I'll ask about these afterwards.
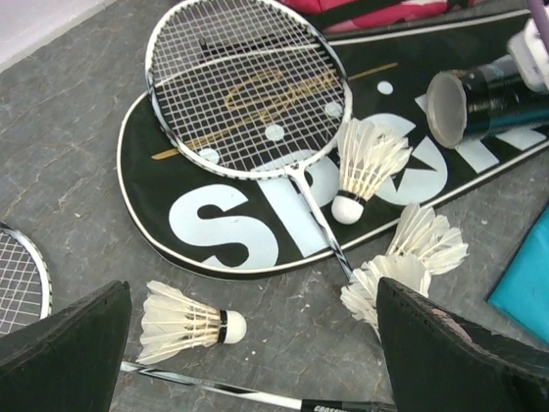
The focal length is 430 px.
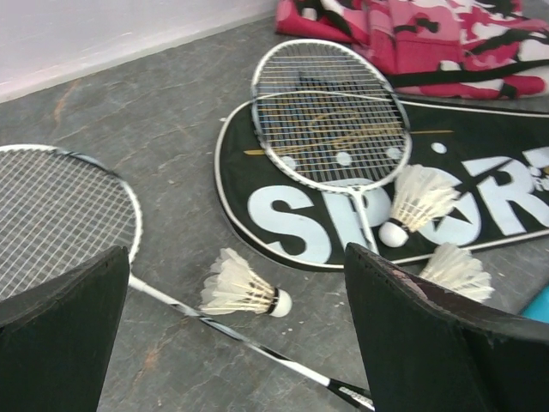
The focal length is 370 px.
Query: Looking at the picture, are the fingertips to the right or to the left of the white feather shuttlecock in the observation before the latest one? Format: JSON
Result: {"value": "left"}
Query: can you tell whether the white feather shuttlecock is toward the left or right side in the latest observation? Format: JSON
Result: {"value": "right"}
